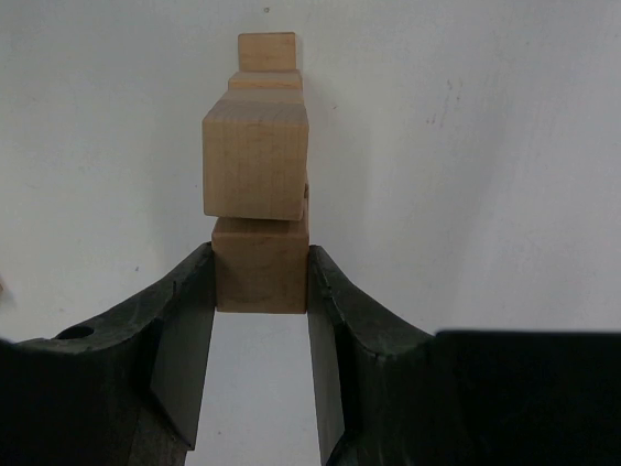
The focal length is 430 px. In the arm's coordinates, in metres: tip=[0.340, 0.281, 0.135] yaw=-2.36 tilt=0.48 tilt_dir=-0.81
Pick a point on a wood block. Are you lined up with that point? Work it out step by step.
Wood block: pixel (260, 269)
Spot straight below the gripper: (262, 253)
Gap right in the image: about 0.000 m
Gap up in the image: about 0.001 m
Image right, in the arm's axes = (cos(yaw), sin(yaw)) = (cos(-2.36), sin(-2.36)) = (-0.710, -0.704)
Image up, in the arm's axes = (-sin(yaw), cos(yaw)) = (0.704, -0.710)
Move = gap right * image right + gap up * image up = 0.000 * (-0.710, -0.704) + 0.001 * (0.704, -0.710) = (0.001, -0.001) m
Target = tip + move = (0.340, 0.281) + (0.001, -0.001) = (0.341, 0.280) m
Distance to move = sqrt(0.001^2 + (-0.001)^2) = 0.001 m
Lined up (within 0.02 m)? 0.001 < 0.02, so yes
